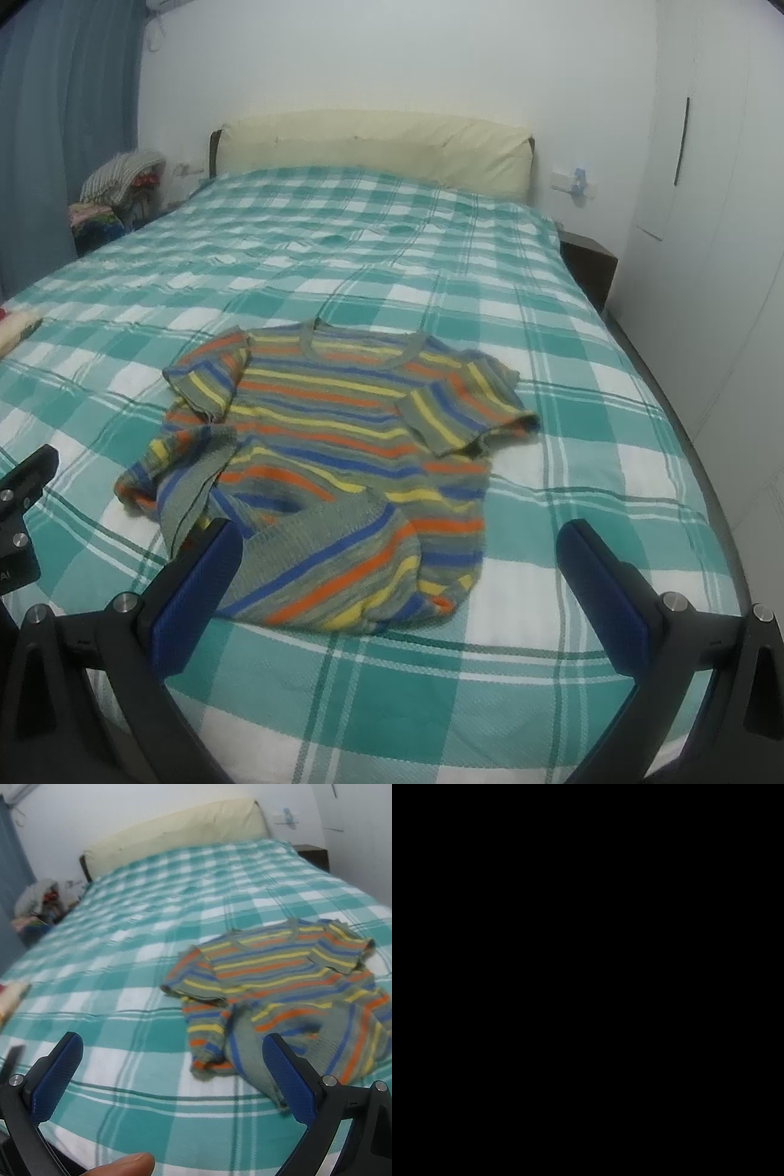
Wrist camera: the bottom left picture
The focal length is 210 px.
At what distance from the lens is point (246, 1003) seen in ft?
1.157

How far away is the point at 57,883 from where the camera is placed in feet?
6.167

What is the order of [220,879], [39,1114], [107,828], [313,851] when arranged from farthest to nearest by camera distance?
[107,828] → [313,851] → [220,879] → [39,1114]

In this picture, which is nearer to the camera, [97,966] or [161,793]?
[97,966]

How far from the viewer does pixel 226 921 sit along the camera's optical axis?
59.5 centimetres

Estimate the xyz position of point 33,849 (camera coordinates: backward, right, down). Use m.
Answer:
(-1.600, -1.819, -1.512)

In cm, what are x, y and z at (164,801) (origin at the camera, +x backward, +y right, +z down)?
(-136.8, -21.8, -153.4)

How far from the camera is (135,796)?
133.5cm

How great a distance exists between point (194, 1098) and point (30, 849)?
112.70 inches

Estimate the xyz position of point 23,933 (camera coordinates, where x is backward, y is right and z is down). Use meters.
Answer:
(-1.570, -1.672, -0.448)

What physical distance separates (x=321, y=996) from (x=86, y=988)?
1.774 feet

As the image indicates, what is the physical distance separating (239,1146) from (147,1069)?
6.98 inches

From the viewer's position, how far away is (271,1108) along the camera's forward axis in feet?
0.702

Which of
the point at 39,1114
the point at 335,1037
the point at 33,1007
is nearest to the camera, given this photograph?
the point at 39,1114

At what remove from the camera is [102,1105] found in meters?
0.257

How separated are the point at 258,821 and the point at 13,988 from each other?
76.99 inches

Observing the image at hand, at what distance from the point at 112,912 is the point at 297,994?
1092 mm

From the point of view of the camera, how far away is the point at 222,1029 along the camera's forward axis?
0.306 meters

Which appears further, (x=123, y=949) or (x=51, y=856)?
(x=51, y=856)

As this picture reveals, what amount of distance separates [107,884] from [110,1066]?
1.641 metres

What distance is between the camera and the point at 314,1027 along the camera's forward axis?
0.267m

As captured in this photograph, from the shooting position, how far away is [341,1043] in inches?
8.94

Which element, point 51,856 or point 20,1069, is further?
point 51,856
